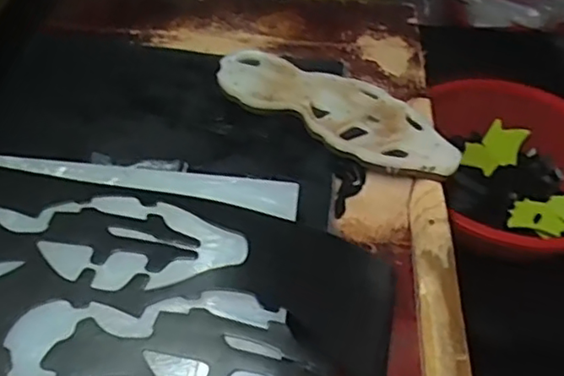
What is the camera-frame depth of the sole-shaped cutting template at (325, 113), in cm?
66.6
